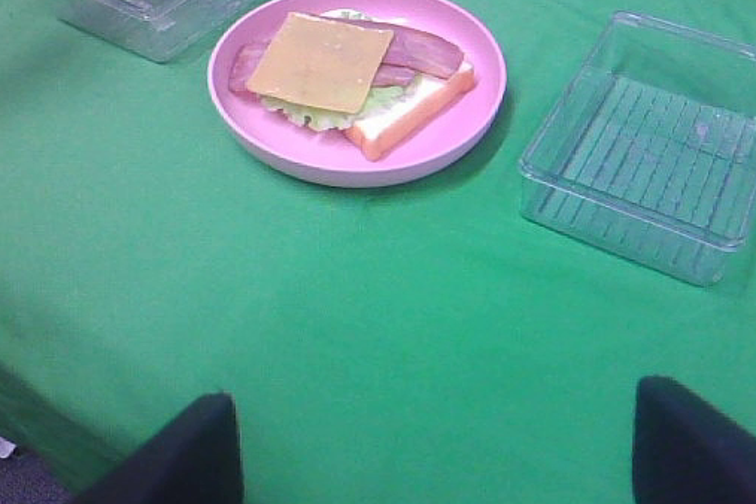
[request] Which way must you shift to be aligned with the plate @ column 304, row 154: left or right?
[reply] I'm going with left.
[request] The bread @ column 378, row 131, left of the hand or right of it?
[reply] From what I can see, left.
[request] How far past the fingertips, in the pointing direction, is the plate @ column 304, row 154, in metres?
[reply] The plate @ column 304, row 154: 0.377 metres.
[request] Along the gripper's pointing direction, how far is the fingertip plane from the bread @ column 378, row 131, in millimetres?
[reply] Estimated 375 millimetres.
